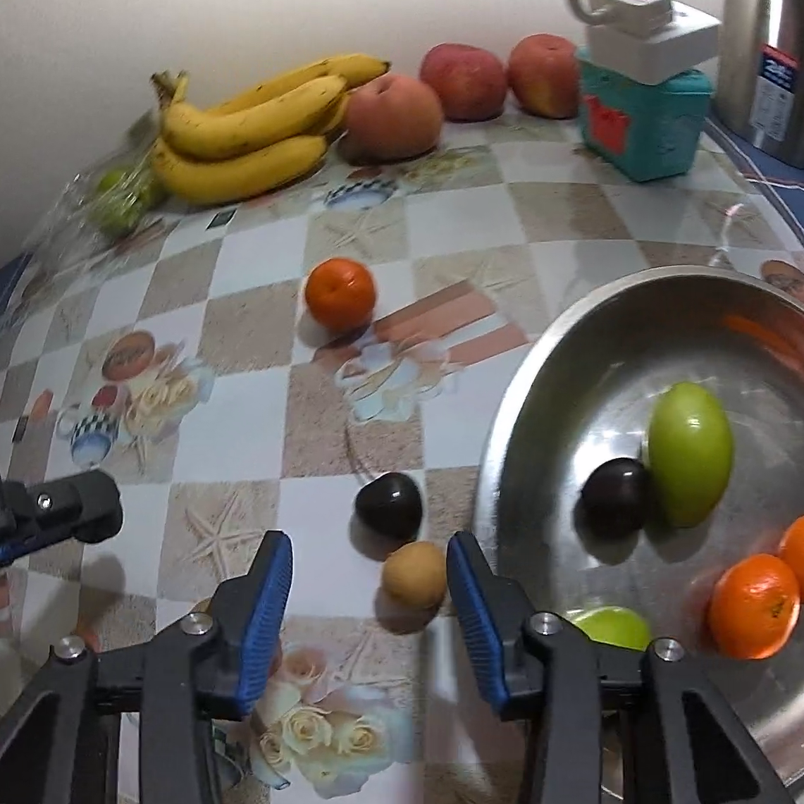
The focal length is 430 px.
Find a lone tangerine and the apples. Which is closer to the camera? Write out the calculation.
Lone tangerine: at (341, 293), depth: about 19.8 cm
Apples: at (462, 80), depth: about 24.8 cm
Compare the depths: 19.8 < 24.8
Closer: lone tangerine
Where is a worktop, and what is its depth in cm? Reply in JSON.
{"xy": [241, 397], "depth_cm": 22.3}
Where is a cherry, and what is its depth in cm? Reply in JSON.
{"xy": [389, 504], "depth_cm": 16.1}
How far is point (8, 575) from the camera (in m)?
0.226
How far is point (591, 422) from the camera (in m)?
0.166
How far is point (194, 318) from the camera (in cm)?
26.1
